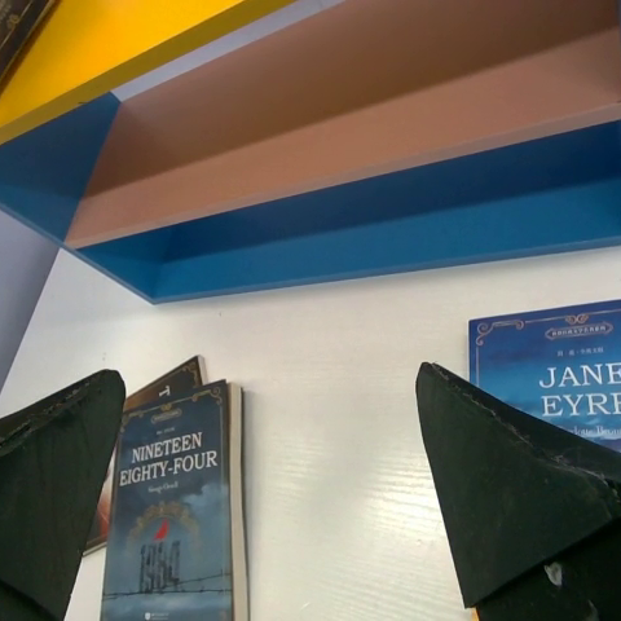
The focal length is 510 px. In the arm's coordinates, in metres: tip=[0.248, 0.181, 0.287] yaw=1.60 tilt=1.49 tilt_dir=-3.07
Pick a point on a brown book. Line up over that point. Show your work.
Brown book: at (184, 378)
Going straight down, the gripper lands at: (490, 530)
Error right in the picture ≈ -0.260 m
Error up in the picture ≈ 0.174 m
Picture right, in the arm's axes = (cos(yaw), sin(yaw)) = (cos(1.60), sin(1.60)) = (-0.029, 1.000)
Picture up, in the arm's axes = (-sin(yaw), cos(yaw)) = (-1.000, -0.029)
Move = error right × picture right + error up × picture up = -0.260 × (-0.029, 1.000) + 0.174 × (-1.000, -0.029) = (-0.166, -0.265) m
Target = tip + move = (0.248, 0.181) + (-0.166, -0.265) = (0.082, -0.084) m
Distance to move = √((-0.166)² + (-0.265)²) = 0.313 m
Lined up to begin with (within 0.02 m)? 0.313 ≥ 0.02, so no
